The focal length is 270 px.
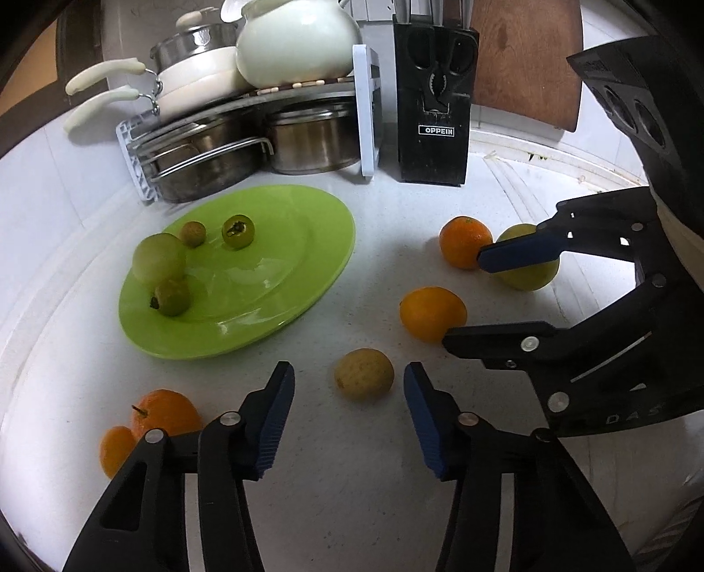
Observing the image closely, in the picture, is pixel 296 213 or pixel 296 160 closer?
pixel 296 213

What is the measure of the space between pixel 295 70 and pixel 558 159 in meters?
0.473

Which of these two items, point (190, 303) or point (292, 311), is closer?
point (292, 311)

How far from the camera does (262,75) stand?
21.3cm

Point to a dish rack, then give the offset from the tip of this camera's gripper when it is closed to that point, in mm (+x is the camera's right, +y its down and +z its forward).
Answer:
(365,110), offset (17, -225, 96)

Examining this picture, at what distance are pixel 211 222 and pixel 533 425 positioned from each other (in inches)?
12.88

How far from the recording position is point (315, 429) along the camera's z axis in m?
0.124

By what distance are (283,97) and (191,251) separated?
19.0cm

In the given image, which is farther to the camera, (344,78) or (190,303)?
(344,78)

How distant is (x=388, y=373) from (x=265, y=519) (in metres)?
0.096

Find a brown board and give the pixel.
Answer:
(523, 57)

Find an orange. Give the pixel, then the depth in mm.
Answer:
(431,313), 137 mm

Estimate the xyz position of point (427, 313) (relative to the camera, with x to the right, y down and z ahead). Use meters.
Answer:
(0.041, 0.008, 0.138)

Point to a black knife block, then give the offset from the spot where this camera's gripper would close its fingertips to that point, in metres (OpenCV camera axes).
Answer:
(434, 101), offset (0.093, -0.249, 0.098)

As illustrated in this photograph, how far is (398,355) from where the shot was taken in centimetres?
15.0

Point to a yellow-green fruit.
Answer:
(528, 273)

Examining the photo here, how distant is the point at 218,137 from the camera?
0.288 meters

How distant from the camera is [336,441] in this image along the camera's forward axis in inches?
4.69

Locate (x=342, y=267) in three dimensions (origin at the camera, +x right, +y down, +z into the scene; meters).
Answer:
(-0.004, -0.020, 0.177)

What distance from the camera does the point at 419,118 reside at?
247 millimetres

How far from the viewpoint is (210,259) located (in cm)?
22.0

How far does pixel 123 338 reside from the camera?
171 mm

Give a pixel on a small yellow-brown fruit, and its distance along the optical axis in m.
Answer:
(364,374), 0.122 m
